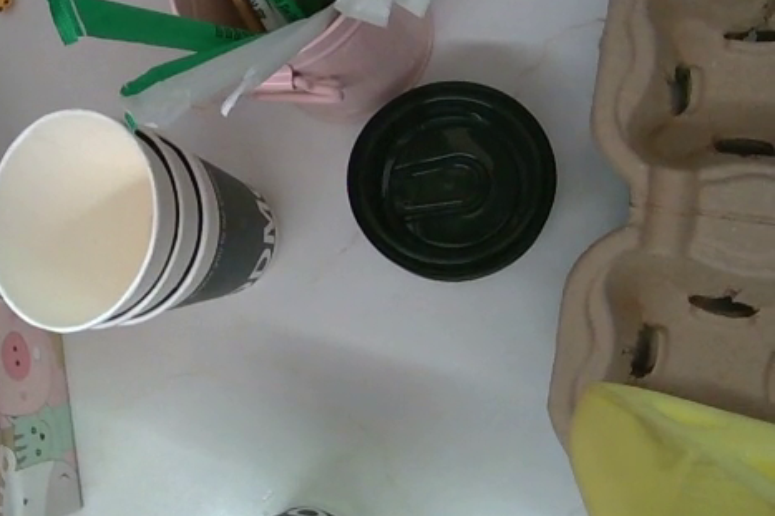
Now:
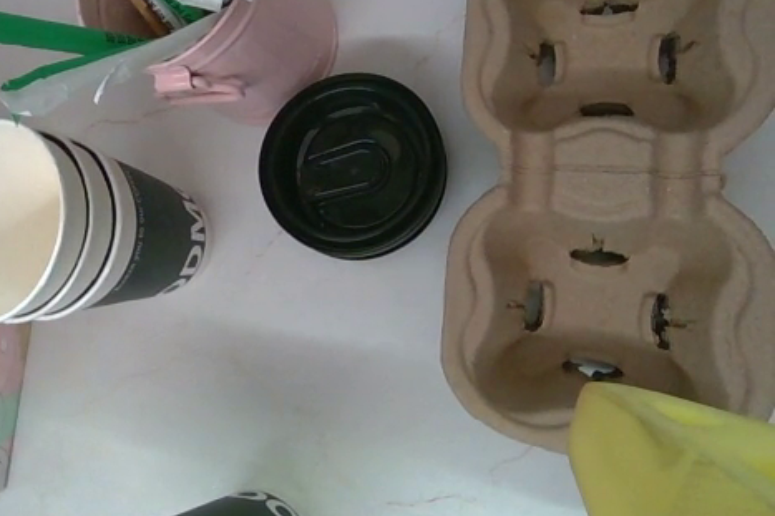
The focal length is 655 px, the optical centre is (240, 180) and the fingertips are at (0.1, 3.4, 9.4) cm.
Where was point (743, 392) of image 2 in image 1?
out of view
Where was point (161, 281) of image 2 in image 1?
[231, 285]
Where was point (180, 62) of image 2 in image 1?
[286, 61]
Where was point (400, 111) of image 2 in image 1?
[509, 128]
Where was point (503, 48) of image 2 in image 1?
[646, 74]
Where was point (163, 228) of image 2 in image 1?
[242, 233]
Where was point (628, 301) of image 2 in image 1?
[753, 356]
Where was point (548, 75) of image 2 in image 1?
[678, 101]
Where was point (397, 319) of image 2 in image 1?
[481, 346]
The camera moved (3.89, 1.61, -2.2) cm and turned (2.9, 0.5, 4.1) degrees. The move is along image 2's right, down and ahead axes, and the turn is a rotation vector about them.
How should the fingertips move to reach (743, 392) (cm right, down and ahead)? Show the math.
Same point in image 1: out of view, so can't triangulate
Depth by eye ≈ 21.4 cm
Right of the camera ≈ 16.7 cm
Down from the camera ≈ 7.0 cm
Offset = (right, down, depth) - fingertips = (16.7, 7.0, 21.4) - (0.1, 3.4, 9.4) = (16.6, 3.6, 12.0) cm
Between the fingers? no
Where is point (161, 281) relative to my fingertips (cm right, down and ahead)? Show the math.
Same point in image 1: (231, 285)
Lens distortion: small
Corrected for the turn = (231, 285) rotated by (-2.9, -0.5, -4.1) degrees = (234, 320)
Disparity in x = 234 - 161 = 73 px
Pixels from centre = 234 - 240 = -6 px
Depth = (focal length × move right - pixels from centre × move ahead) / disparity = (655 × 3.89 - (-6) × (-2.2)) / 73 = (2547.95 - 13.2) / 73 = 2534.75 / 73 = 34.7 cm
Right of the camera = (x - centre x) × depth / focal length = (161 - 240) × 34.7 / 655 = -4.2 cm
Down from the camera = (y - centre y) × depth / focal length = (281 - 180) × 34.7 / 655 = 5.4 cm
Offset = (right, down, depth) - fingertips = (-4.2, 5.4, 34.7) - (0.1, 3.4, 9.4) = (-4.3, 2.0, 25.3) cm
Between the fingers? no
